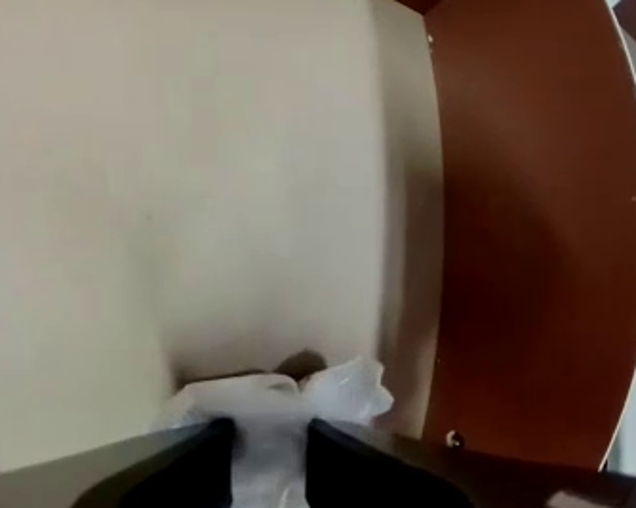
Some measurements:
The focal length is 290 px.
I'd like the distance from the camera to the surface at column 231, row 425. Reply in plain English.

The depth is 87 mm.

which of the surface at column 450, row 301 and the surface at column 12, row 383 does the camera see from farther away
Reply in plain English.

The farther one is the surface at column 450, row 301.

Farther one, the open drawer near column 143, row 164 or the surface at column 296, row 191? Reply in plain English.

Farther: the surface at column 296, row 191

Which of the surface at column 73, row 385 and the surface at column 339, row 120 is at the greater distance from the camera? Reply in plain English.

It would be the surface at column 339, row 120.

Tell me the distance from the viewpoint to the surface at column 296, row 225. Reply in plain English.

Somewhere near 101 mm.

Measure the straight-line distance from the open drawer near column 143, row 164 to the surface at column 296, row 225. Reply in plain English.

approx 53 mm

